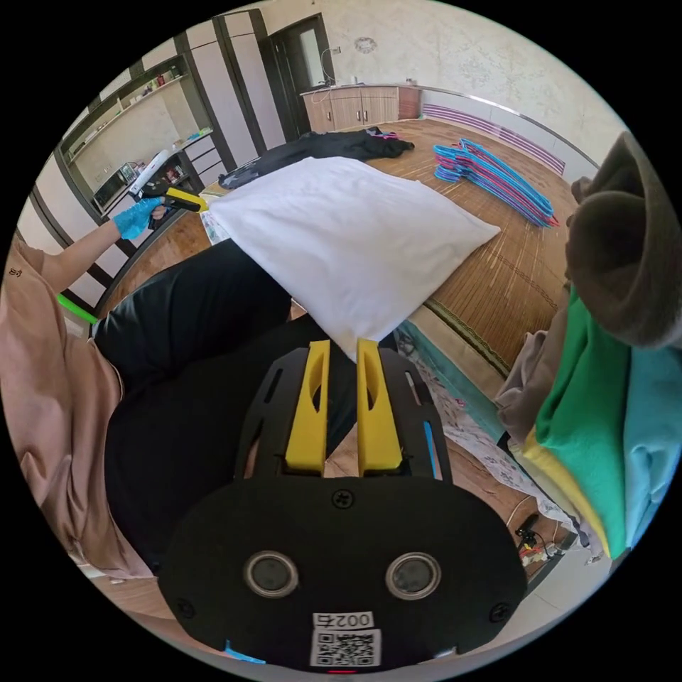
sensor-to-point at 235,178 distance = 49.8 centimetres
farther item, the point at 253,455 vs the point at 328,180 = The point at 328,180
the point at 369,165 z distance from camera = 40.6 centimetres
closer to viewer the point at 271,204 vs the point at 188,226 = The point at 271,204
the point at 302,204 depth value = 31.9 centimetres
